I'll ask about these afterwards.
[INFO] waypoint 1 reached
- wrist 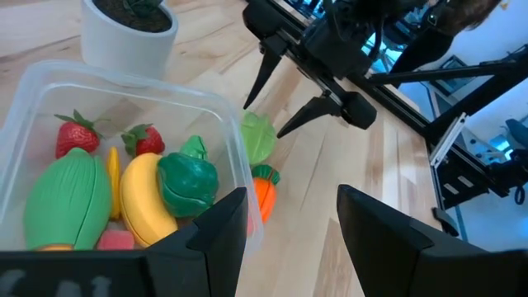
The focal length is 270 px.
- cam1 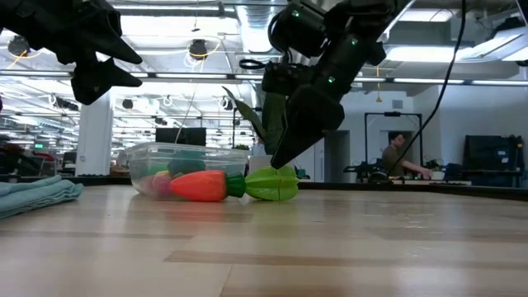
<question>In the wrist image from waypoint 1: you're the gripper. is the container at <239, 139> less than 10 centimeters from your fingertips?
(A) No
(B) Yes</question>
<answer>A</answer>
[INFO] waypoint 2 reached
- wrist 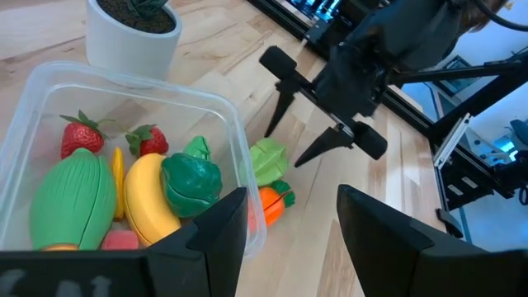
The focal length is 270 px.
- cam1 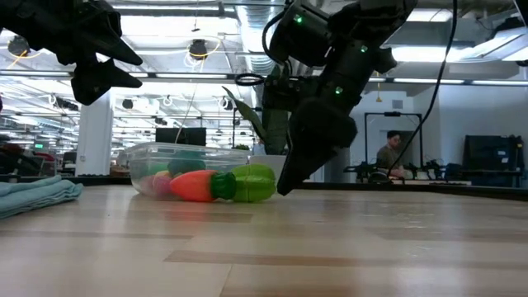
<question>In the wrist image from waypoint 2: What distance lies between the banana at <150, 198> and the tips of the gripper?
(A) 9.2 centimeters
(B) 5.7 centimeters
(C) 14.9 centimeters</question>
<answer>C</answer>
